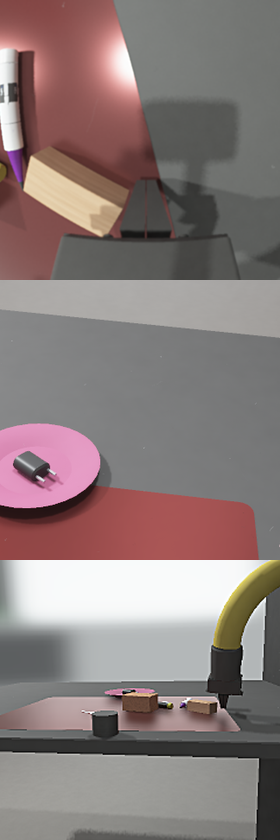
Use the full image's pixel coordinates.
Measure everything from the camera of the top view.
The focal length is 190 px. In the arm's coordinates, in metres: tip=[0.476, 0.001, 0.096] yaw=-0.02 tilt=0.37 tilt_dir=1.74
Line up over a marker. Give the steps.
Marker: at (11, 109)
Where the gripper would land: (147, 177)
Error right in the image ≈ -0.102 m
Error up in the image ≈ 0.053 m
Image right, in the arm's axes = (cos(yaw), sin(yaw)) = (cos(-0.02), sin(-0.02)) = (1.000, -0.020)
Image up, in the arm's axes = (-sin(yaw), cos(yaw)) = (0.020, 1.000)
Move = error right × image right + error up × image up = -0.102 × (1.000, -0.020) + 0.053 × (0.020, 1.000) = (-0.101, 0.055) m
New position = tip + move = (0.476, 0.001) + (-0.101, 0.055) = (0.375, 0.056) m
Distance to move = √((-0.101)² + 0.055²) = 0.115 m
Lined up already (within 0.02 m)? 0.115 ≥ 0.02, so no
